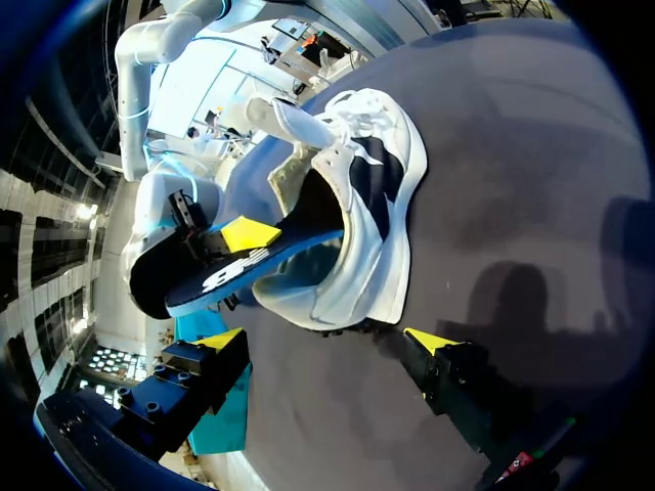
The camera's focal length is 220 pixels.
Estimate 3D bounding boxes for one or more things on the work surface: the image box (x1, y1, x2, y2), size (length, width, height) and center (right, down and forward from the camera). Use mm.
- white sneaker: [253, 89, 427, 331], [242, 86, 138], [17, -57, 180] mm

